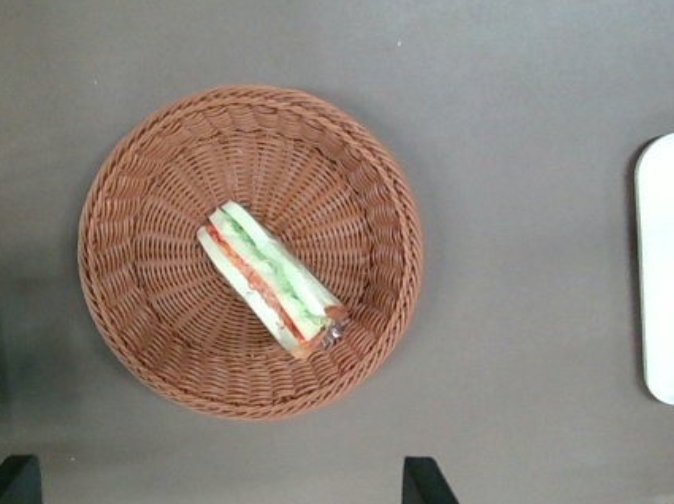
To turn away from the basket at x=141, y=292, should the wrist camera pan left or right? right
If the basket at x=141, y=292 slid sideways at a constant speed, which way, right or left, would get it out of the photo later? right
